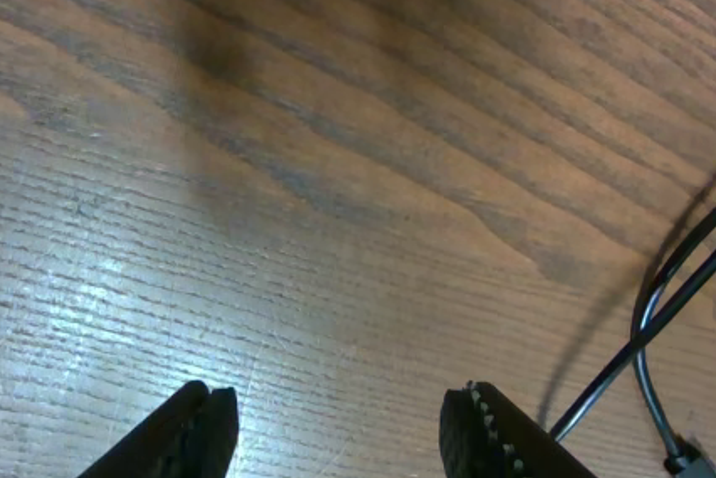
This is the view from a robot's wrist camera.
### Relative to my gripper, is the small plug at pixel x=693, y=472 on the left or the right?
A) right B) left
A

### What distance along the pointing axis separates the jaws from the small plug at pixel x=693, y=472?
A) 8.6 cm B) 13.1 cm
A

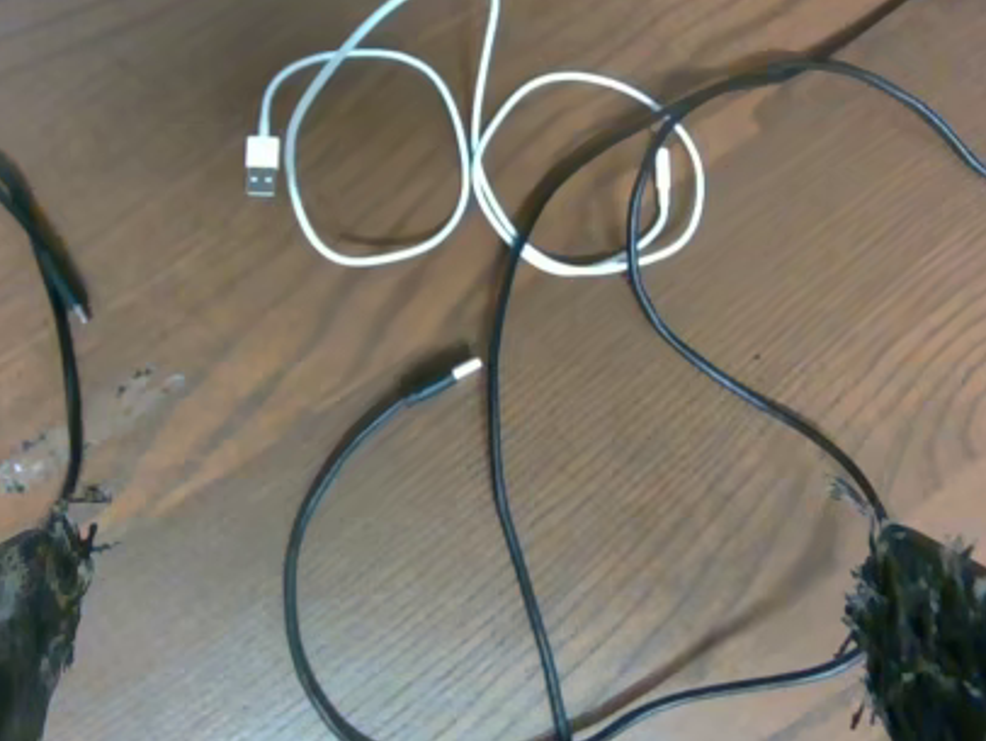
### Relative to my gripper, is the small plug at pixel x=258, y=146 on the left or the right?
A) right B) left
B

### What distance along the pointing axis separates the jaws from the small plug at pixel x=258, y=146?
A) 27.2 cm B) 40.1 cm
A

